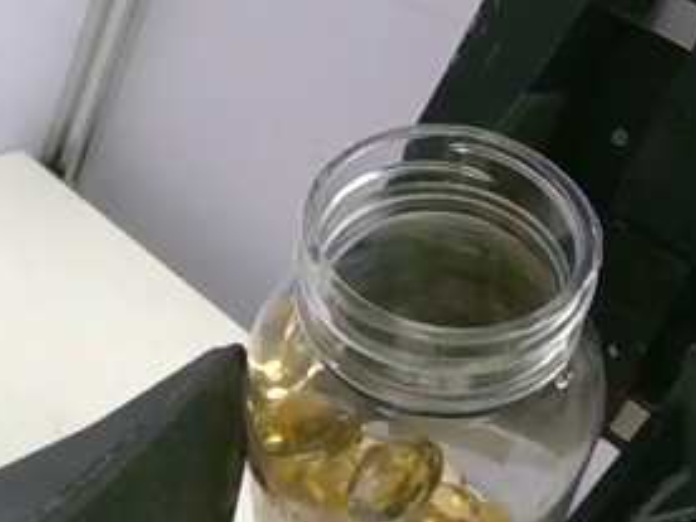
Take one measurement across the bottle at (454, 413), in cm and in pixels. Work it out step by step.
Physical span: about 4.7 cm
Opposite edges: (248, 413), (601, 413)
Apparent span = 601 - 248 = 353 px
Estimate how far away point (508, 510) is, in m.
0.13
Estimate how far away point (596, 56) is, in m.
0.20
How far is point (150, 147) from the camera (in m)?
0.86
